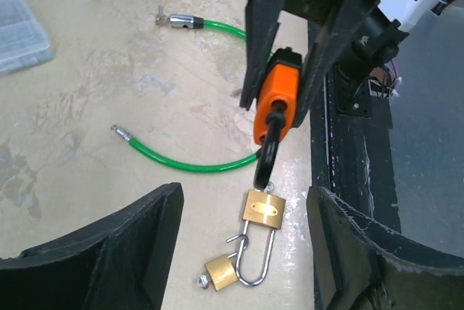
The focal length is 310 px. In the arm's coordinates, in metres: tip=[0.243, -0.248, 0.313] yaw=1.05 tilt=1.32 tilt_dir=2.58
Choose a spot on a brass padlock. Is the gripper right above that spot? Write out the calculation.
Brass padlock: pixel (265, 205)
Going straight down, the gripper lands at: (210, 262)
Gap right in the image ~ 0.073 m
Gap up in the image ~ 0.079 m
Image right, in the arm's axes = (cos(yaw), sin(yaw)) = (cos(1.05), sin(1.05)) = (0.498, 0.867)
Image up, in the arm's axes = (-sin(yaw), cos(yaw)) = (-0.867, 0.498)
Move = gap right * image right + gap up * image up = 0.073 * (0.498, 0.867) + 0.079 * (-0.867, 0.498) = (-0.032, 0.103) m
Goal = tip + move = (0.243, -0.248) + (-0.032, 0.103) = (0.211, -0.145) m
Length of the move = sqrt((-0.032)**2 + 0.103**2) = 0.108 m
Lined up (within 0.02 m)? 0.108 >= 0.02, so no
